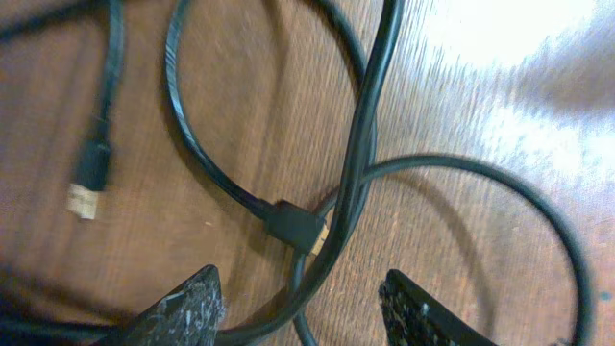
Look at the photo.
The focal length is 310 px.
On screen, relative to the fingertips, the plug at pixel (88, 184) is higher.
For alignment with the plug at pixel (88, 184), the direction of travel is left.
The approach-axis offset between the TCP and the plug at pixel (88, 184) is 4.3 cm.
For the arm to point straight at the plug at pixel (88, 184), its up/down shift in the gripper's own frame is 1.1 cm up.
